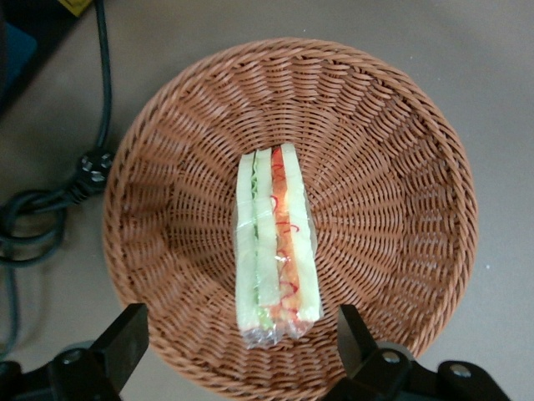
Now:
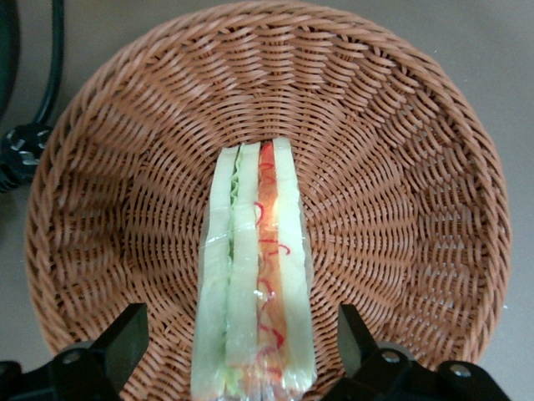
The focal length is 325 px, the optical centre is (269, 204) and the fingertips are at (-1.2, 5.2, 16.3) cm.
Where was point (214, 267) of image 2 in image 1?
[244, 244]
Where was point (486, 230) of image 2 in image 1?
[456, 203]
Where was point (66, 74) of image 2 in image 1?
[115, 107]
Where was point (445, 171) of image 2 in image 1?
[421, 158]
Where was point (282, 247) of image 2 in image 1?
[293, 227]
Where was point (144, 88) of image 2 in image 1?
[179, 115]
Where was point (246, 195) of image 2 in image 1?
[263, 190]
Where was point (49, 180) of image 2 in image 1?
[117, 191]
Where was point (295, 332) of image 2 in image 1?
[306, 283]
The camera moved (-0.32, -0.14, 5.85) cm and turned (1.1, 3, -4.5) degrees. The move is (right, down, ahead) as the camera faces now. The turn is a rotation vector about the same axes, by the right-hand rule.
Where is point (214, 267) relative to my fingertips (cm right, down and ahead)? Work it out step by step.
Match in image 1: (244, 244)
Lens distortion: small
Corrected for the turn = (244, 244) rotated by (-1.1, -3, 4.5) degrees = (223, 248)
Shift in y = 248 − 267 = -19 px
Pixels from centre = 248 − 204 = 44 px
Depth = (focal length × move down − pixels from centre × move ahead) ÷ shift = (325 × (-0.14) − 44 × 5.85) ÷ (-19) = (-45.5 − 257.4) ÷ (-19) = -302.9 ÷ (-19) = 15.9 cm
Right of the camera = (x − centre x) × depth ÷ focal length = (214 − 269) × 15.9 ÷ 325 = -2.7 cm
Down from the camera = (y − centre y) × depth ÷ focal length = (267 − 204) × 15.9 ÷ 325 = 3.1 cm
Offset = (right, down, depth) − fingertips = (-2.7, 3.1, 15.9) − (-1.2, 5.2, 16.3) = (-1.5, -2.1, -0.4) cm
If I closed now, would that point be between the fingertips? no
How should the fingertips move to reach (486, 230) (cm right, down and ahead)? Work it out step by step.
Match in image 1: (456, 203)
Lens distortion: small
Corrected for the turn = (456, 203) rotated by (-1.1, -3, 4.5) degrees = (433, 223)
Shift in x = 433 − 486 = -53 px
Pixels from centre = 433 − 269 = 164 px
Depth = (focal length × move right − pixels from centre × move ahead) ÷ shift = (325 × (-0.32) − 164 × 5.85) ÷ (-53) = (-104 − 959.4) ÷ (-53) = -1063.4 ÷ (-53) = 20.1 cm
Right of the camera = (x − centre x) × depth ÷ focal length = (486 − 269) × 20.1 ÷ 325 = 13.4 cm
Down from the camera = (y − centre y) × depth ÷ focal length = (230 − 204) × 20.1 ÷ 325 = 1.6 cm
Offset = (right, down, depth) − fingertips = (13.4, 1.6, 20.1) − (-1.2, 5.2, 16.3) = (14.6, -3.6, 3.8) cm
If I closed now, would that point be between the fingertips? no
